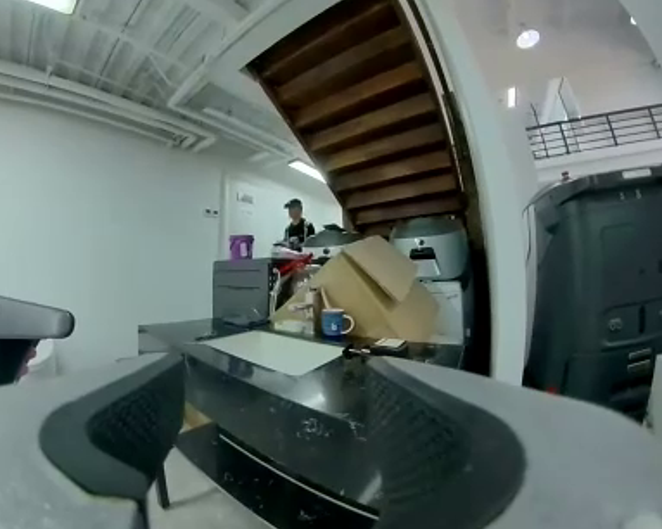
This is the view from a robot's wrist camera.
In camera coordinates, pixel (332, 16) has a depth of 139cm.
The distance between the lens and the table at pixel (294, 460) is 42cm.
The range from the camera to pixel (147, 293) is 220cm.
Pixel (438, 128) appears at a camera distance of 198cm.
From pixel (438, 128) to the table at pixel (294, 460) it is 234cm.
